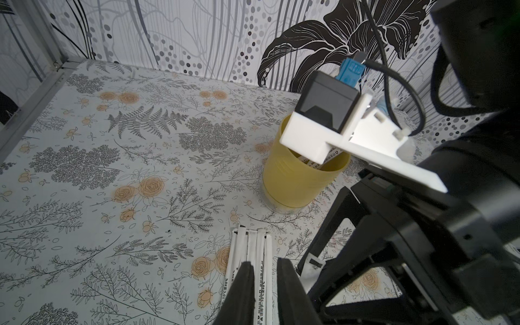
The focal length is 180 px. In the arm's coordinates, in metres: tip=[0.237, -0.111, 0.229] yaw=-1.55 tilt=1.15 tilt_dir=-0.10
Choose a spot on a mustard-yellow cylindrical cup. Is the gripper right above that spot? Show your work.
Mustard-yellow cylindrical cup: at (293, 183)
Spot straight below the gripper: (225, 299)
Gap right in the image ≈ 0.076 m
Gap up in the image ≈ 0.127 m
Image right, in the arm's axes = (cos(yaw), sin(yaw)) = (cos(-1.55), sin(-1.55)) = (0.021, -1.000)
Image up, in the arm's axes = (-sin(yaw), cos(yaw)) = (1.000, 0.021)
Move = gap right · image right + gap up · image up = 0.076 · (0.021, -1.000) + 0.127 · (1.000, 0.021) = (0.129, -0.073) m
Target = tip + move = (0.237, -0.111) + (0.129, -0.073) = (0.366, -0.184) m
Length of the move = √(0.129² + (-0.073)²) = 0.148 m
Lined up (within 0.02 m)? 0.148 ≥ 0.02, so no
